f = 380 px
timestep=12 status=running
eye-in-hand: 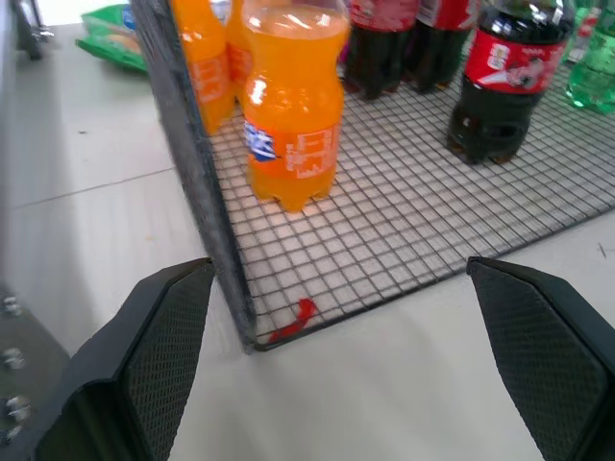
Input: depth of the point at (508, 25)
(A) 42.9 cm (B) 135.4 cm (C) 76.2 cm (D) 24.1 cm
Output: (D) 24.1 cm
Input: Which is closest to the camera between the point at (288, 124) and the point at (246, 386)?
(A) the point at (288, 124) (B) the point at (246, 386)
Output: (B) the point at (246, 386)
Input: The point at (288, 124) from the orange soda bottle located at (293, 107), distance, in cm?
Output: 1.0 cm
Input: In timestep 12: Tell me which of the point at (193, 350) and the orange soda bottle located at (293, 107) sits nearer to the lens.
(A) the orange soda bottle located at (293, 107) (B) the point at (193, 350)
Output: (B) the point at (193, 350)
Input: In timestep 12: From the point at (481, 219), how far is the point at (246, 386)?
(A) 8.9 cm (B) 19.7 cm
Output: (B) 19.7 cm
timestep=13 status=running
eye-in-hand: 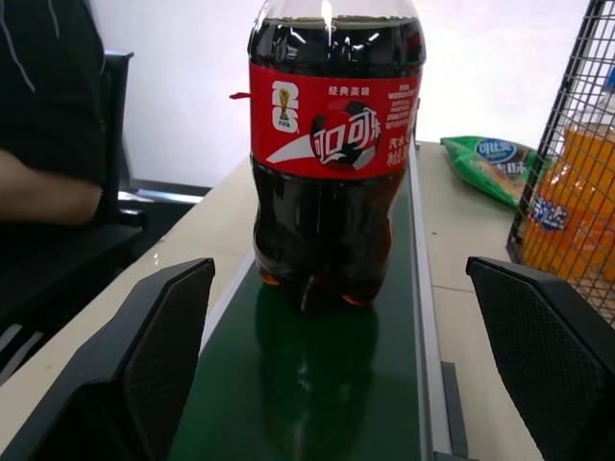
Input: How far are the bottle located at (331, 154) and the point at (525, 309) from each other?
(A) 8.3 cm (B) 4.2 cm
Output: (A) 8.3 cm
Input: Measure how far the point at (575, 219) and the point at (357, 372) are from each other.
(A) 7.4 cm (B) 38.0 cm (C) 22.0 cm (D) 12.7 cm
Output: (C) 22.0 cm
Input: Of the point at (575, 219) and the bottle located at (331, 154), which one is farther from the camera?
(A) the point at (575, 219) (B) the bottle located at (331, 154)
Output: (A) the point at (575, 219)
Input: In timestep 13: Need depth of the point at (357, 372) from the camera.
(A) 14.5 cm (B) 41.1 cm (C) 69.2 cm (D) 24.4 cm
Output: (A) 14.5 cm
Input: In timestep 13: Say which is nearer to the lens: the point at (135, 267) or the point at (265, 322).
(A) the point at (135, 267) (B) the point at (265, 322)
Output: (B) the point at (265, 322)
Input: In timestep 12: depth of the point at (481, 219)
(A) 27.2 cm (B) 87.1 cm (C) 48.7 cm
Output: (A) 27.2 cm
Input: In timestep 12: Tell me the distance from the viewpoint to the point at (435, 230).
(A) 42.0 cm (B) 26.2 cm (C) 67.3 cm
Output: (B) 26.2 cm
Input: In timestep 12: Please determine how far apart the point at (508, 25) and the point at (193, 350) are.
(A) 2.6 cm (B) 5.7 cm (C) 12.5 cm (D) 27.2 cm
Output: (D) 27.2 cm
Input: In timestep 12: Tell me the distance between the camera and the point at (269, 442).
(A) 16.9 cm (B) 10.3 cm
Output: (A) 16.9 cm
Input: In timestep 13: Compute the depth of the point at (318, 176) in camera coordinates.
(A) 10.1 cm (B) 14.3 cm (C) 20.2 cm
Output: (B) 14.3 cm
